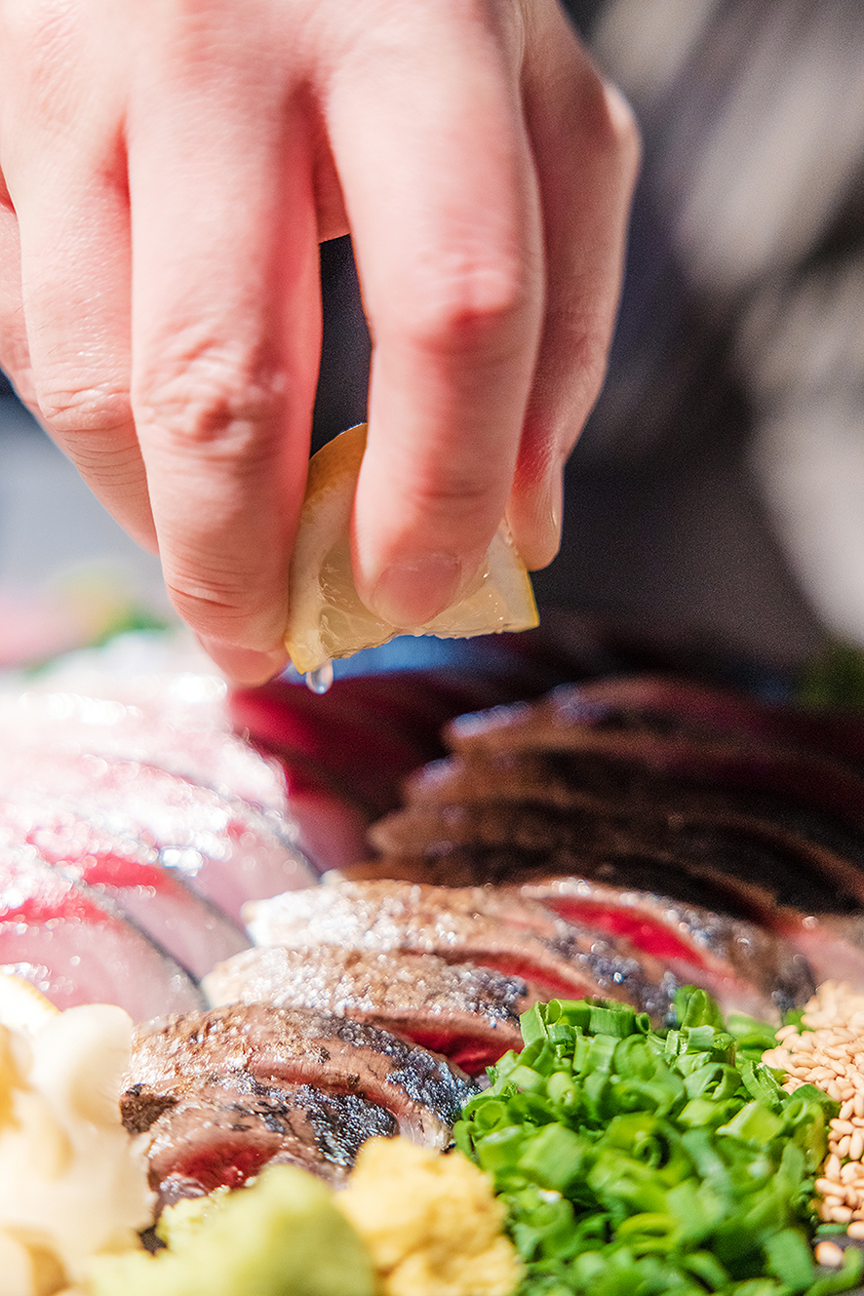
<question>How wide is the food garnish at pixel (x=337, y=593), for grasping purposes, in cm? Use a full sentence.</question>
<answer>A grasp on the food garnish at pixel (x=337, y=593) requires a jaw opening of about 2.9 cm.</answer>
